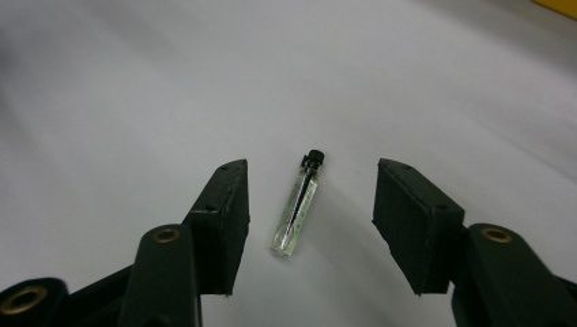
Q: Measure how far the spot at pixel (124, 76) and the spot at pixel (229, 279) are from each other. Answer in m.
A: 0.167 metres.
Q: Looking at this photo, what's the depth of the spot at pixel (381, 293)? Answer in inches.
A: 4.8 inches.
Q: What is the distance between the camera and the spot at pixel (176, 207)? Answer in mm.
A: 145 millimetres.
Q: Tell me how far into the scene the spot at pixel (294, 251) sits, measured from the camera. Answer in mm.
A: 132 millimetres.
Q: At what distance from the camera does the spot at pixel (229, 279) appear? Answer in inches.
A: 2.9 inches.
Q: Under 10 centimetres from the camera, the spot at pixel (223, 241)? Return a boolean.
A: True
